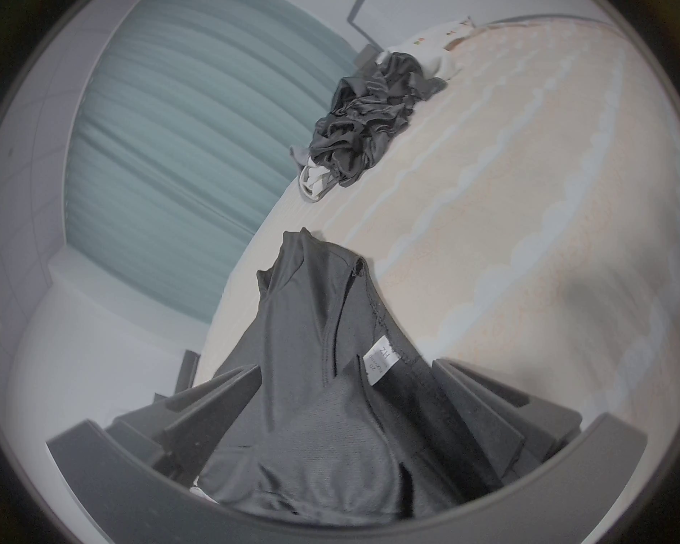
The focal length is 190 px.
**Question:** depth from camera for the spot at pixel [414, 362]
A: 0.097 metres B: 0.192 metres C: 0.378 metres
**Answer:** A

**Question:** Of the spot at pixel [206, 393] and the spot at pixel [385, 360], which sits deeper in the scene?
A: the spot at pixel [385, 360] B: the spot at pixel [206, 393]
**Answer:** A

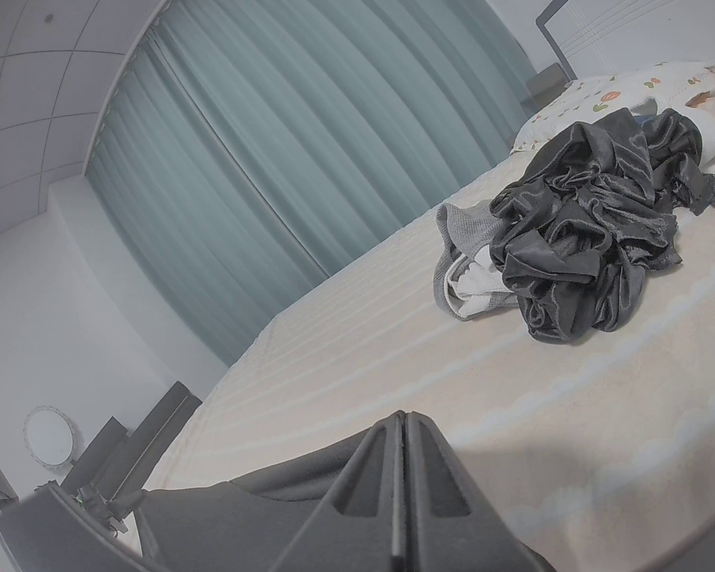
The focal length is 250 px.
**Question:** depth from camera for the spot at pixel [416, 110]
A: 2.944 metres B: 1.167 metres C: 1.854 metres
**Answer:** B

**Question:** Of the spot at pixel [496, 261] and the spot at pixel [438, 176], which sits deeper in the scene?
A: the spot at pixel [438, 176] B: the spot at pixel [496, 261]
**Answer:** A

